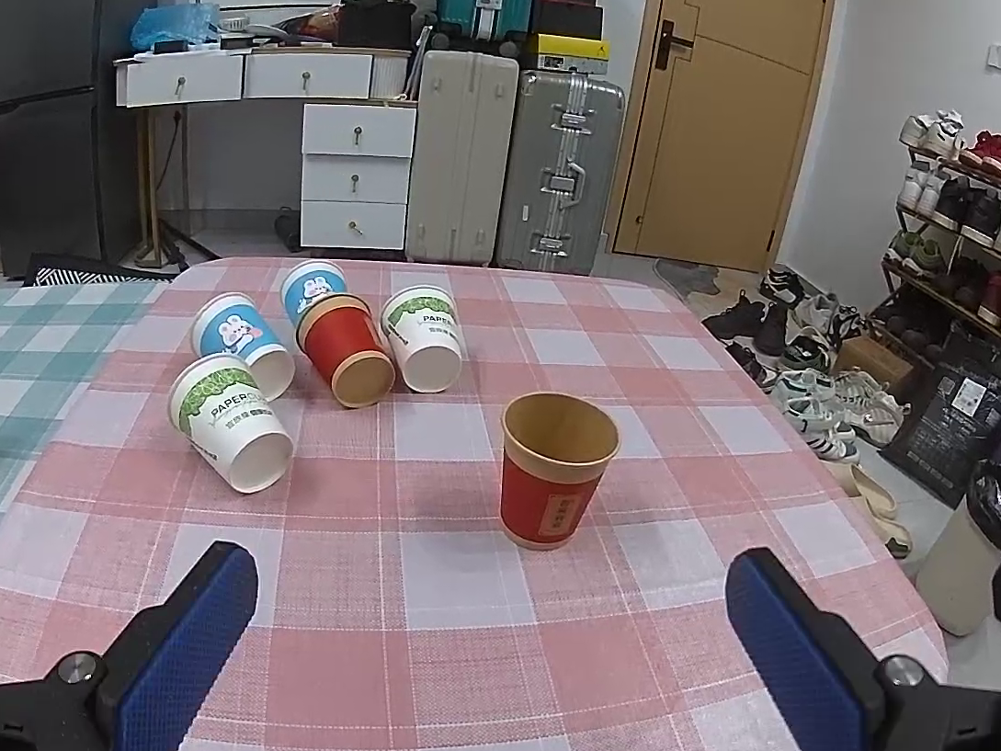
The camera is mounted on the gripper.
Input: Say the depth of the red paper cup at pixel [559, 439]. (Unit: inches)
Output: 14.9
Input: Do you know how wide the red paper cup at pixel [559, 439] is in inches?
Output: 2.3
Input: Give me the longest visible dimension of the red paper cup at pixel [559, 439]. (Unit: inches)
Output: 3.9
